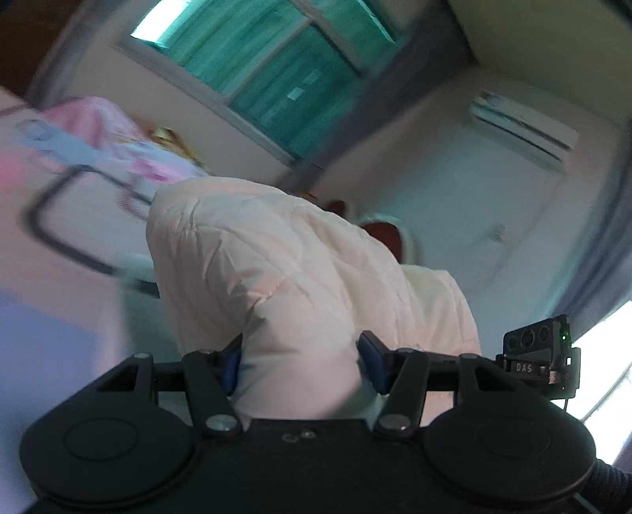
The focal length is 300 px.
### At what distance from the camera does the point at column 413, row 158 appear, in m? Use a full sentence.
The point at column 413, row 158 is at a depth of 2.12 m.

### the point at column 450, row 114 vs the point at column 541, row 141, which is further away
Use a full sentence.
Of the point at column 450, row 114 and the point at column 541, row 141, the one farther from the camera is the point at column 450, row 114.

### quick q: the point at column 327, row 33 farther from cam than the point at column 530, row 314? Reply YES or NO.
YES

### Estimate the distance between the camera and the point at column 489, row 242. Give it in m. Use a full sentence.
The photo places the point at column 489, row 242 at a depth of 1.53 m.

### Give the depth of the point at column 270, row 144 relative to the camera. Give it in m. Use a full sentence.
The point at column 270, row 144 has a depth from the camera of 2.01 m.

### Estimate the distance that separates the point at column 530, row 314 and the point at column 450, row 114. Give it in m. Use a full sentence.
The point at column 530, row 314 and the point at column 450, row 114 sit about 1.70 m from each other.

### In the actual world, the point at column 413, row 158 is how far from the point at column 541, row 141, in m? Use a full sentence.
The distance from the point at column 413, row 158 to the point at column 541, row 141 is 1.05 m.

